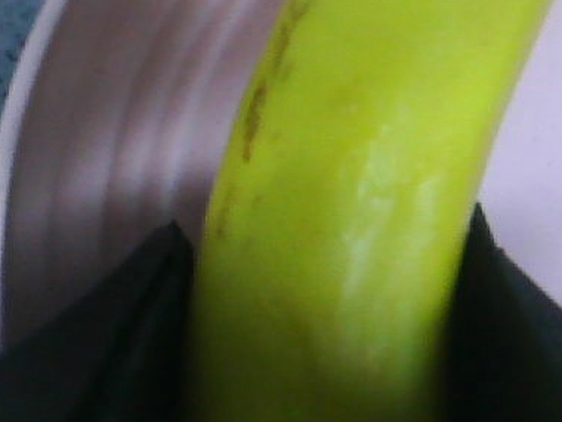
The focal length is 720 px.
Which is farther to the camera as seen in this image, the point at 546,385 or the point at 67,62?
the point at 67,62

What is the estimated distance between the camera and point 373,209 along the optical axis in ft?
0.32

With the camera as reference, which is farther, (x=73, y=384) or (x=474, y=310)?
(x=474, y=310)

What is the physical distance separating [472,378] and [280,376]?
0.090 ft

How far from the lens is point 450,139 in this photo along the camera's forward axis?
0.10m

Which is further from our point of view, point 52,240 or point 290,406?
point 52,240

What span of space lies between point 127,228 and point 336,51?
0.172ft

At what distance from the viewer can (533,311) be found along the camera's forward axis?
0.09 metres

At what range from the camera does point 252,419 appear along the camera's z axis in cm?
10.1

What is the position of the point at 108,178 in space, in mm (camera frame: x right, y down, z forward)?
(-29, -6, 127)

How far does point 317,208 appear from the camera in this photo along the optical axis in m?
0.10

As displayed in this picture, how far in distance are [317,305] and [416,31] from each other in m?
0.04

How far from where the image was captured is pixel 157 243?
11.4cm

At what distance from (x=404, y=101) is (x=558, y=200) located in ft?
0.18

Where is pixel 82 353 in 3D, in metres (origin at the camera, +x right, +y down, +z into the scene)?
(-0.022, 0.015, 0.084)

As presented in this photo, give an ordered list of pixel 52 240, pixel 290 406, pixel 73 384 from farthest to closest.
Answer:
pixel 52 240 > pixel 290 406 > pixel 73 384

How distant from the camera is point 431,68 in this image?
3.93 inches

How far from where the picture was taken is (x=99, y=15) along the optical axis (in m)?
0.12

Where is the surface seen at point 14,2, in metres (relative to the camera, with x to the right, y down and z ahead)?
(-0.049, -0.039, 0.136)

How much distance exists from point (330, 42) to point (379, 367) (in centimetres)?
4.5

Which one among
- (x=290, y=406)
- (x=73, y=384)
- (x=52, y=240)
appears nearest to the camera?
(x=73, y=384)

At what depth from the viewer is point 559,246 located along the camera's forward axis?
0.456ft

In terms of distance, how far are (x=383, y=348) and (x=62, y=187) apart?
0.06 meters
